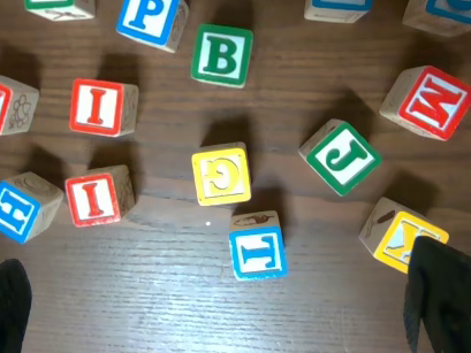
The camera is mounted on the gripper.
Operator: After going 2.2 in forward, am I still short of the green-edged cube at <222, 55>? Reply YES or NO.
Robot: YES
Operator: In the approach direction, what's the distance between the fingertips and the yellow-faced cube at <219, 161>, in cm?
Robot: about 11.4 cm
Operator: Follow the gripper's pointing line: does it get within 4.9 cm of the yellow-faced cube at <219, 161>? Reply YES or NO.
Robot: YES
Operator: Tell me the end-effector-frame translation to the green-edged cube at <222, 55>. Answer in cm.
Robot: right 0.8 cm, then up 3.1 cm, then forward 13.2 cm
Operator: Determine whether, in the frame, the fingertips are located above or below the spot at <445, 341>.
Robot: above
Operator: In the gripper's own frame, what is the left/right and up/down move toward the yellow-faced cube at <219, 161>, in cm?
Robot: right 0.6 cm, then down 2.4 cm
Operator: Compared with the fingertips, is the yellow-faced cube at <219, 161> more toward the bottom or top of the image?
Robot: top
